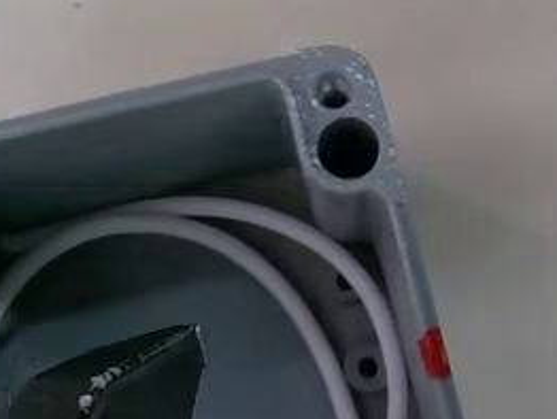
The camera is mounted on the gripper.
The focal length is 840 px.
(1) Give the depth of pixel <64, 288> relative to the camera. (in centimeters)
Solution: 13.7
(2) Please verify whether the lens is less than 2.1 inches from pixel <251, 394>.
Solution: no
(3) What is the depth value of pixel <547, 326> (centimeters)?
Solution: 12.9
